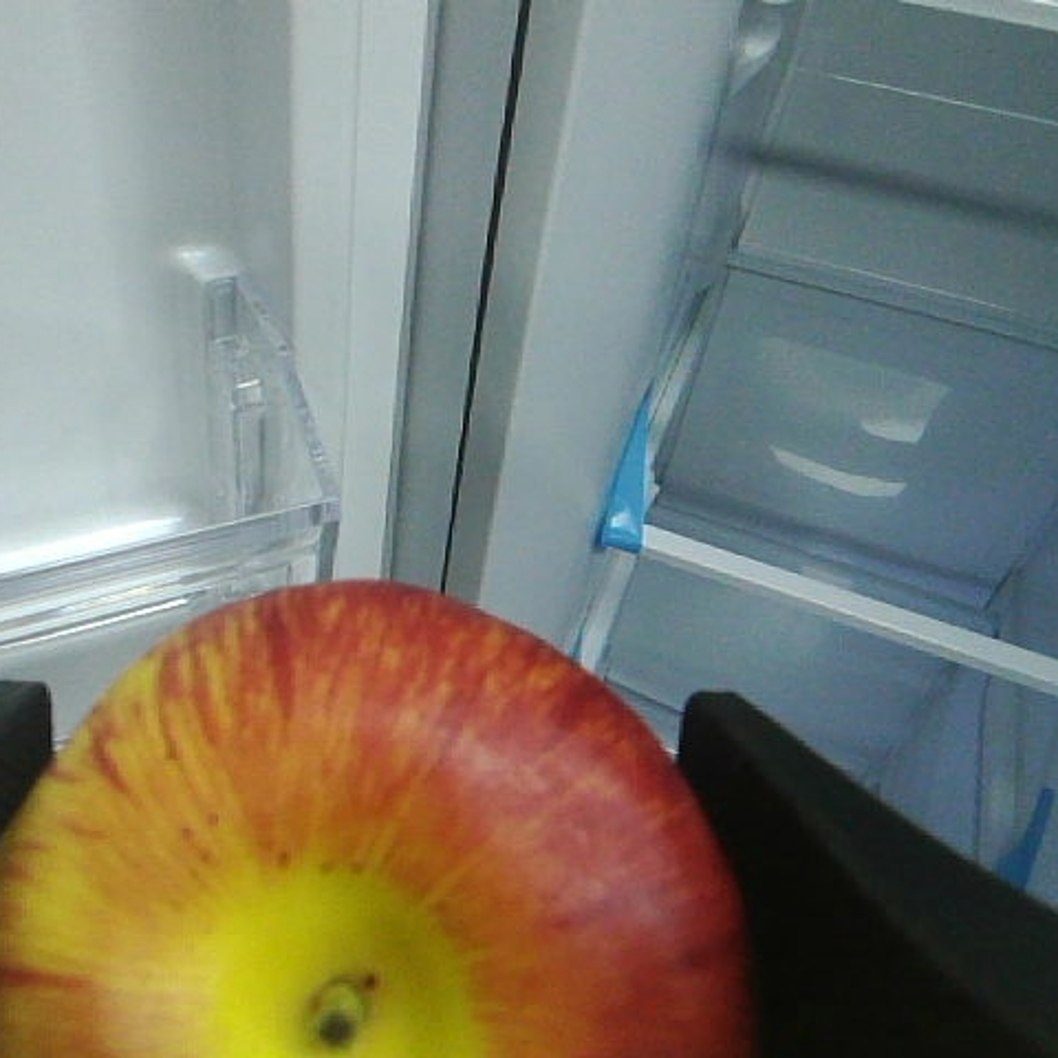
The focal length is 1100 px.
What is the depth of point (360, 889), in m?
0.088
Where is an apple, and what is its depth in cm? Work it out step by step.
Position in the image: (344, 750)
Edges: (16, 819), (704, 819)
Apparent size = 704 − 16 = 688 px
Actual size ≈ 5.9 cm
Distance = focal length × actual size ÷ apparent size = 1100 × 5.9 ÷ 688 = 9.4 cm
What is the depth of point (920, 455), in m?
0.915
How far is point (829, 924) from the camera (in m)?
0.086
